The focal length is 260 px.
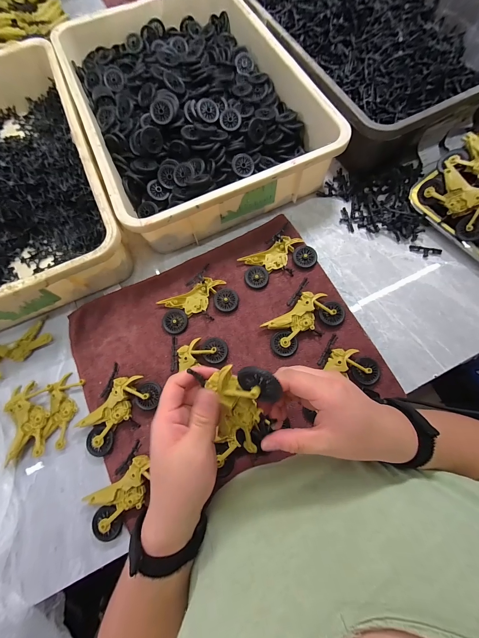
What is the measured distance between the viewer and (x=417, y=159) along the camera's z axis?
18.34 inches

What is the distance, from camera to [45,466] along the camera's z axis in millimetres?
352

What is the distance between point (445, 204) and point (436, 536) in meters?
0.432

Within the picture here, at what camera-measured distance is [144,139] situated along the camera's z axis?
0.421 metres

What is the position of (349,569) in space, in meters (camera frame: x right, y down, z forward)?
(0.077, 0.175, 0.181)

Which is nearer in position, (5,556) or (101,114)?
(5,556)

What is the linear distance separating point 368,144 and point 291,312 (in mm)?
325

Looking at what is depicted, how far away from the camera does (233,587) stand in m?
0.197

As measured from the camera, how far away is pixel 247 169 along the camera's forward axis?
433 millimetres

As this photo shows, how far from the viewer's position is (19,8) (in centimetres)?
57.6

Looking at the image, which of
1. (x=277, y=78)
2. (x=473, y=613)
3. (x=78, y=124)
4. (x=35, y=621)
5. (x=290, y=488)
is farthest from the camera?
(x=277, y=78)

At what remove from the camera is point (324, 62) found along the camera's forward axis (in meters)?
0.494

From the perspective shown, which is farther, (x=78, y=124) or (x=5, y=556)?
(x=78, y=124)

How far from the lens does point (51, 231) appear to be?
1.484 ft

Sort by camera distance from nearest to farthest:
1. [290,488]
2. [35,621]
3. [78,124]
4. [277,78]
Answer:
[290,488] < [35,621] < [78,124] < [277,78]

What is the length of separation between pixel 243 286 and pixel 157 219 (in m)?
0.156

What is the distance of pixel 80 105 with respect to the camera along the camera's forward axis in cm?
42.7

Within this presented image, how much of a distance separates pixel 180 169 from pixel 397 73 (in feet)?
1.478

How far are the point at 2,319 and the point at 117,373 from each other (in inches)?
7.85

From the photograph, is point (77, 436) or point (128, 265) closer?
point (77, 436)

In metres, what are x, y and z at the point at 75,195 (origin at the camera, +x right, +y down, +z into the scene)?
(-0.273, -0.206, 0.432)

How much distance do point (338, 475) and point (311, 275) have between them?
10.72 inches

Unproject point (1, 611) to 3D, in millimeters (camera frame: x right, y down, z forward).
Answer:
(-267, 328, 290)
